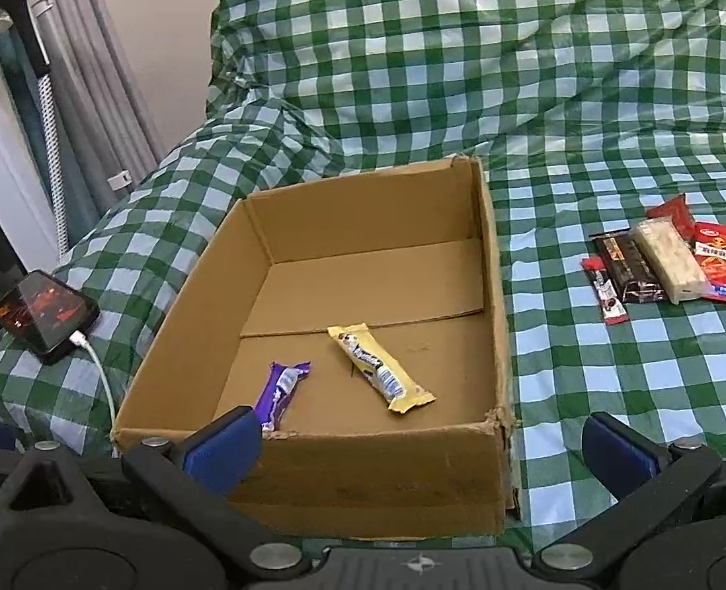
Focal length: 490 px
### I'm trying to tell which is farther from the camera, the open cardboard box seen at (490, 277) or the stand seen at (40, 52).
The stand

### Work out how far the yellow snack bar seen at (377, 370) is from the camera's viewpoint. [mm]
401 millimeters

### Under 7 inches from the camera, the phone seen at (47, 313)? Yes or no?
No

